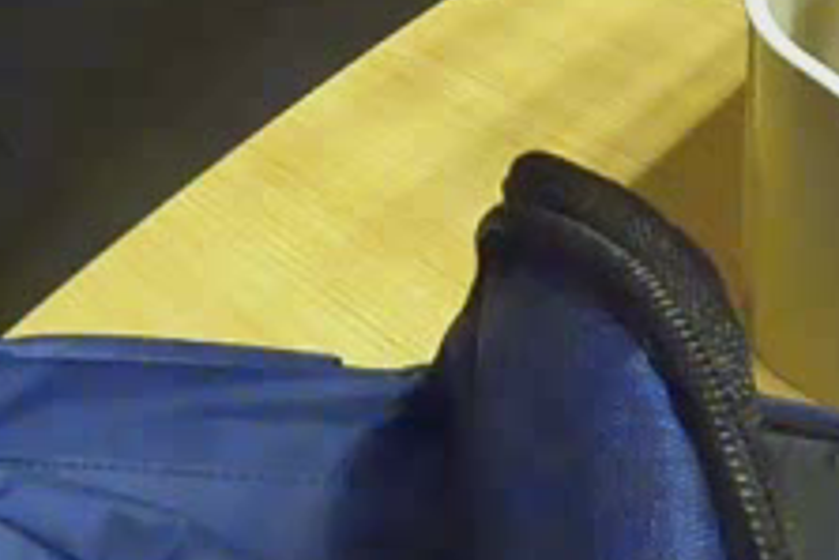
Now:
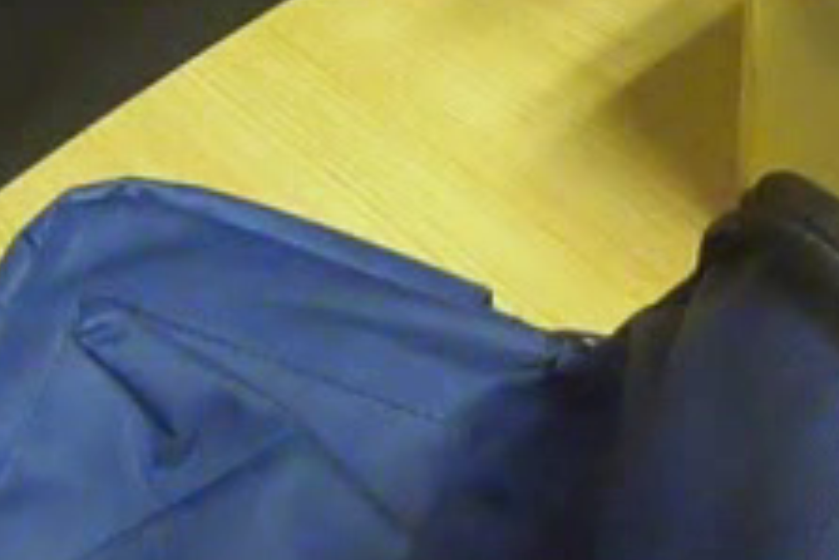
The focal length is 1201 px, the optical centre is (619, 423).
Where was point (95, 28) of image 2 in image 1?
[88, 168]
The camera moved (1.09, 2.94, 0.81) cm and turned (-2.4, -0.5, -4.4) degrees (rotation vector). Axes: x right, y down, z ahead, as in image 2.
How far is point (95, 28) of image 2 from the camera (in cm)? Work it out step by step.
Match in image 1: (88, 168)
Lens distortion: too large to triangulate
Depth by eye ≈ 41.3 cm
